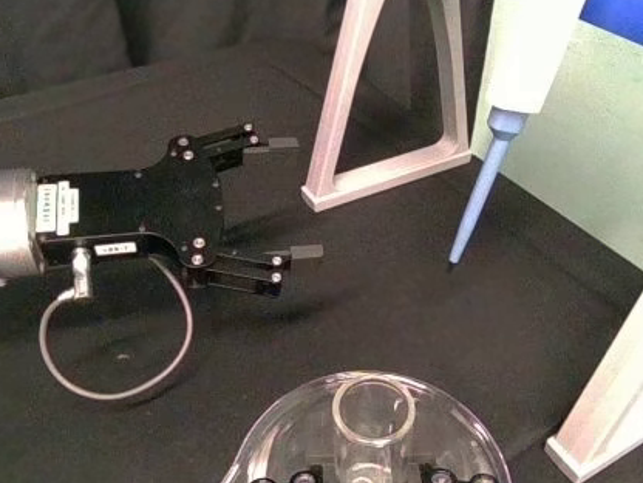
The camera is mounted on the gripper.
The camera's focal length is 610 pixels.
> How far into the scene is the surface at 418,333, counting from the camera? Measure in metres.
Approx. 0.412 m.
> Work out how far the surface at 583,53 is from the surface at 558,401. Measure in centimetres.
Approx. 54.7 cm.
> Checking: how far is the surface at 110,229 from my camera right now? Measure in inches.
Approx. 12.4 in.
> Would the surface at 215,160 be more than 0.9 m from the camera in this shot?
Nope.
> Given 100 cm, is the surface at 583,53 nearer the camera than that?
Yep.
